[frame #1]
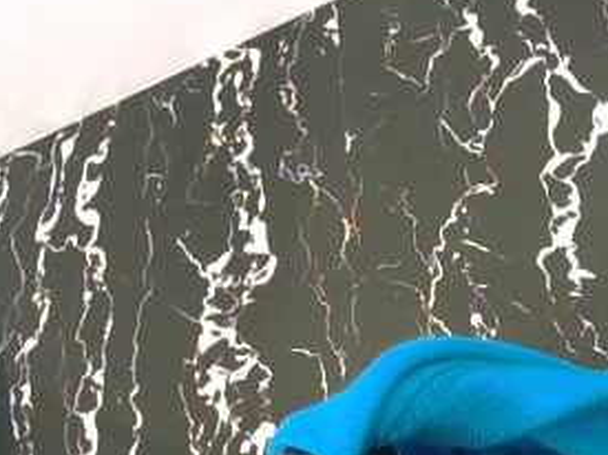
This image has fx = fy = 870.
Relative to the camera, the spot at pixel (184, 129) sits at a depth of 25.5in.
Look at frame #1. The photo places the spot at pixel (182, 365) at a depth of 21.1in.
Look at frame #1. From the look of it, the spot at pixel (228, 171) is 23.7in from the camera.
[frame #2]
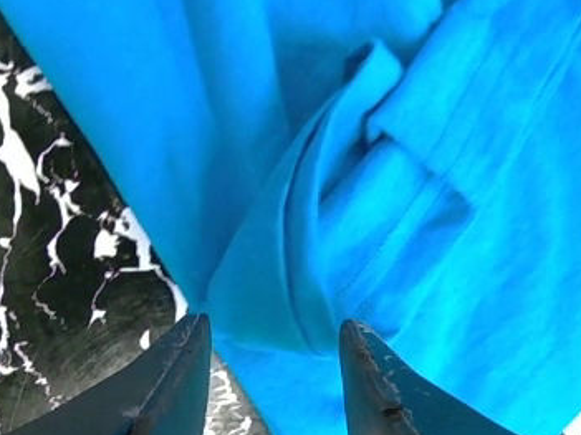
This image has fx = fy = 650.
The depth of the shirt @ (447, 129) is 7.0in.
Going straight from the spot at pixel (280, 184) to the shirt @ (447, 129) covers 2.0in.
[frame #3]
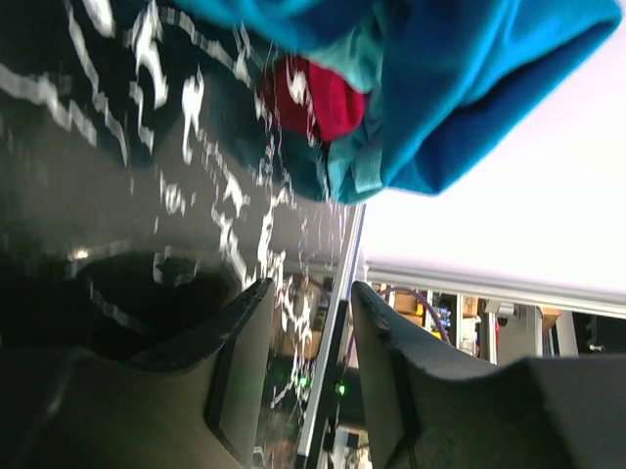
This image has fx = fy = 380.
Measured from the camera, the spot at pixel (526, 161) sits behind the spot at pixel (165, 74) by 15.8in.
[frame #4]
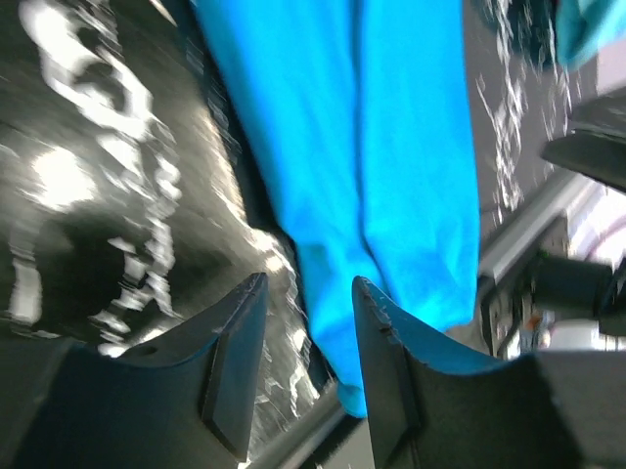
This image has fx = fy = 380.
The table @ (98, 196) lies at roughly 5.1in from the camera.
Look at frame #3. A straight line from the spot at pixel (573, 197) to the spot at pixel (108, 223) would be 23.7in long.
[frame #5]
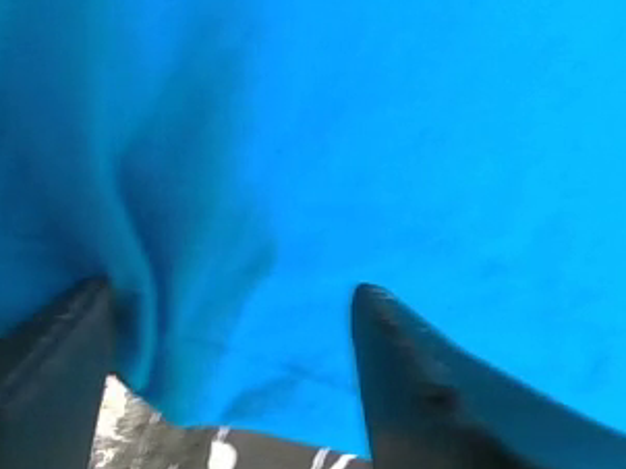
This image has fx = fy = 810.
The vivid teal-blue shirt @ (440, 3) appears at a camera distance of 7.3in.
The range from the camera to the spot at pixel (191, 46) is 5.8in.
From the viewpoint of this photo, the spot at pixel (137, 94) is 5.6in away.
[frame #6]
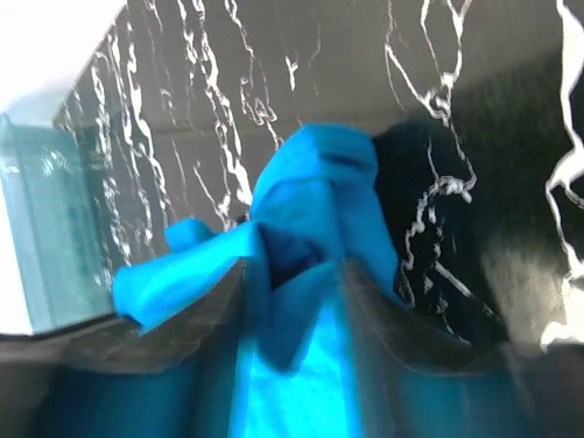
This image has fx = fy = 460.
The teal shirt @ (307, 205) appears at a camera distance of 6.5in.
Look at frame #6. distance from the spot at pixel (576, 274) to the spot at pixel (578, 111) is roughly 2.0in
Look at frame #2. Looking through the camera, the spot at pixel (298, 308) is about 6.3in away.
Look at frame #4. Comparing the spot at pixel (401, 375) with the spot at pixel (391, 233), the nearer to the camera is the spot at pixel (401, 375).
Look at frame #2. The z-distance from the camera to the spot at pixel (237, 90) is 6.8in.
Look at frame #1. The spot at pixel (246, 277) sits 21.4in from the camera.
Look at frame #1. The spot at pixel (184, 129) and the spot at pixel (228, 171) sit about 2.6in from each other.
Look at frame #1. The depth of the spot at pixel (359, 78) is 22.8in.
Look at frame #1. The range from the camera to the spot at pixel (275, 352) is 19.8in.
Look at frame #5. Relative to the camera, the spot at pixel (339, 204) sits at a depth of 7.1in.
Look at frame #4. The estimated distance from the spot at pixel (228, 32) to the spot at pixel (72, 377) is 5.5in.
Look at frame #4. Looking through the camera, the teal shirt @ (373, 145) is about 7.8in away.
